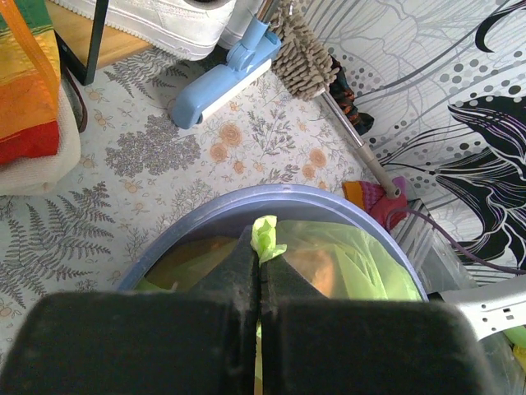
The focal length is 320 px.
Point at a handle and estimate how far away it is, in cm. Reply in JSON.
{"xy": [494, 308], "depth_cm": 45.7}
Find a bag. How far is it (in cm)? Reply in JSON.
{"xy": [29, 63], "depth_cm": 33.9}
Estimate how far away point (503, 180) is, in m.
0.624
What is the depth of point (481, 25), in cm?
51.4
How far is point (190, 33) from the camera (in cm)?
41.6
